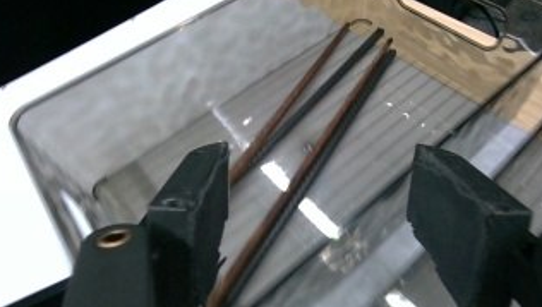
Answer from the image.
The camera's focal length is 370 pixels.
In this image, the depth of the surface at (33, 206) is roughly 9.9 inches.
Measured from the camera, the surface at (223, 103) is 11.0 inches away.
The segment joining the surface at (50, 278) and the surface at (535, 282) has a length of 9.4 inches.
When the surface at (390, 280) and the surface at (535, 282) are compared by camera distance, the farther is the surface at (390, 280).
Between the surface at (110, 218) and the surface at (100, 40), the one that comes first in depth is the surface at (110, 218).
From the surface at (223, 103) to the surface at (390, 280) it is 6.5 inches.
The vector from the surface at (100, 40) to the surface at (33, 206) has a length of 6.6 inches.
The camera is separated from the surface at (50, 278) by 8.7 inches.
